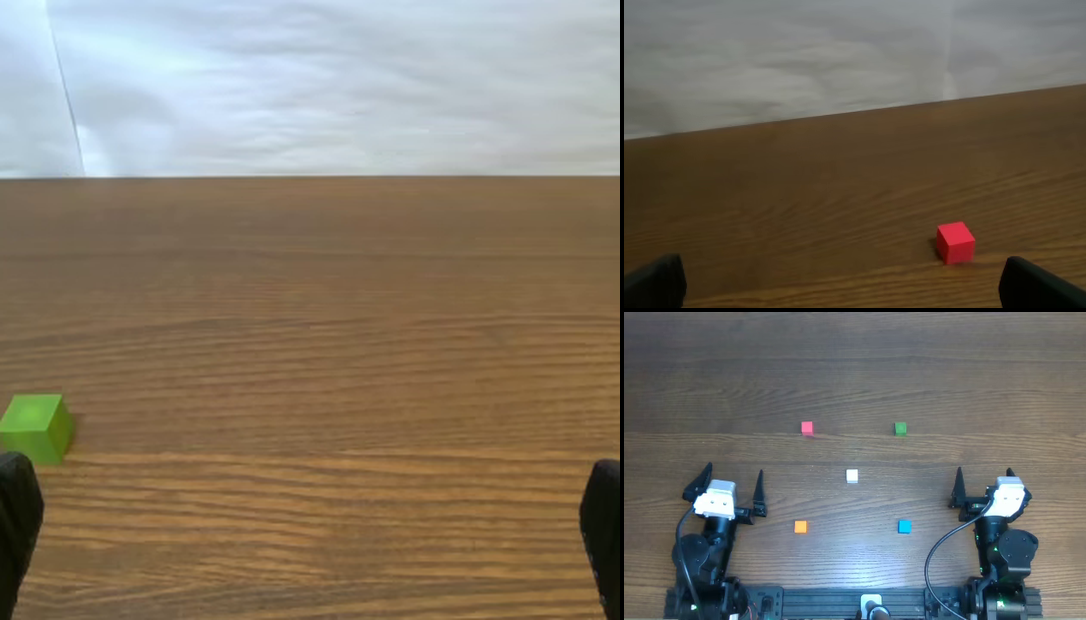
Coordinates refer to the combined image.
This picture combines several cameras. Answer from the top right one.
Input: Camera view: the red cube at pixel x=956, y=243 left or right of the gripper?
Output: right
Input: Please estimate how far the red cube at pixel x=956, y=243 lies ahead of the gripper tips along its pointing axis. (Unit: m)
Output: 0.169 m
